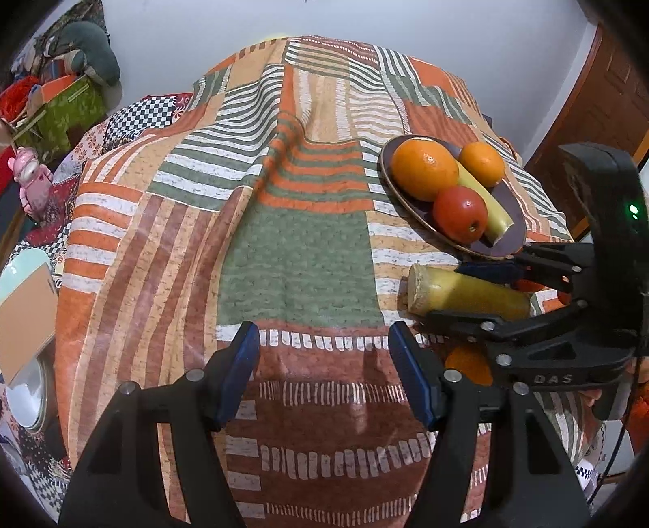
the surface at (x=299, y=473) depth from viewpoint: 0.095 m.
shallower of the surface at (x=460, y=324) and the surface at (x=242, y=351): The surface at (x=242, y=351).
camera-to-surface at (x=394, y=355) distance: 0.107 m.
proximity winner the surface at (x=179, y=361) vs the surface at (x=537, y=228): The surface at (x=179, y=361).
the surface at (x=344, y=409) z-depth: 0.118 m.
